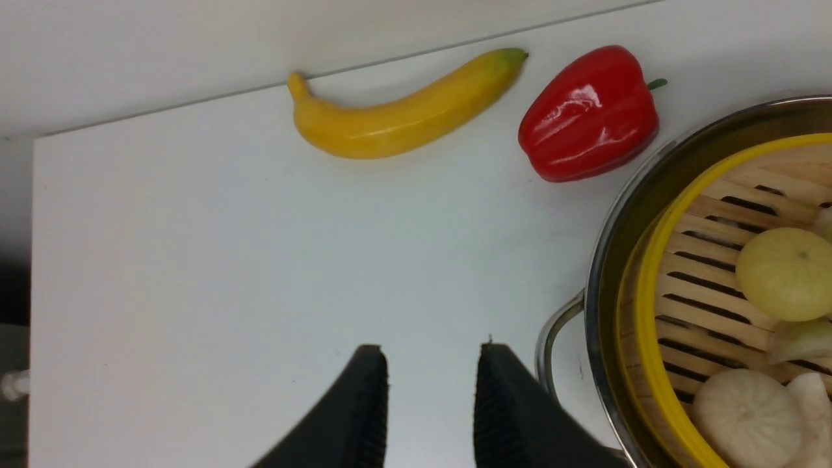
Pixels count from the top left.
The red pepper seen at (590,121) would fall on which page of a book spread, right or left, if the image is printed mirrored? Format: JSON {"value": "left"}
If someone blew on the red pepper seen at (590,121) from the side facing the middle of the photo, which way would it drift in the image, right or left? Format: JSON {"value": "right"}
